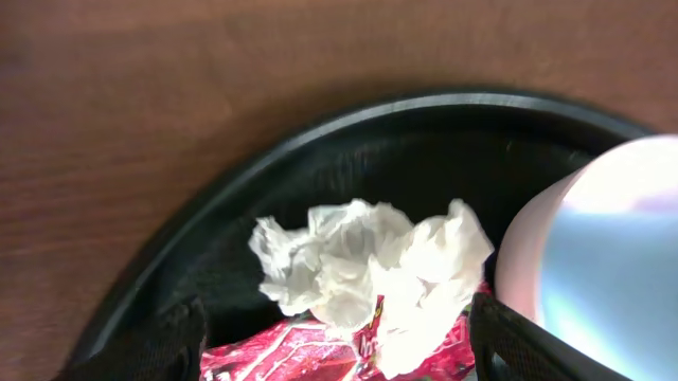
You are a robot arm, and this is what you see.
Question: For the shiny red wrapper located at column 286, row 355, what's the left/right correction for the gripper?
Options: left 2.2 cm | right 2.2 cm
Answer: left 2.2 cm

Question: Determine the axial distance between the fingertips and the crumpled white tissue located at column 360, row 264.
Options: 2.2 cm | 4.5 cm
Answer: 4.5 cm

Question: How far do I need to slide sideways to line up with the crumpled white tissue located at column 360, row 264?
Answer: Right 0.9 cm

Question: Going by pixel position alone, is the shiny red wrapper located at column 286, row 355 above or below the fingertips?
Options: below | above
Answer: below

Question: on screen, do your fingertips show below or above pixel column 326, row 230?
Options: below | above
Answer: below

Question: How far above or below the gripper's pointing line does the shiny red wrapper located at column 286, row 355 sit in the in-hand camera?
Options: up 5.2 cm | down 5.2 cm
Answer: down 5.2 cm

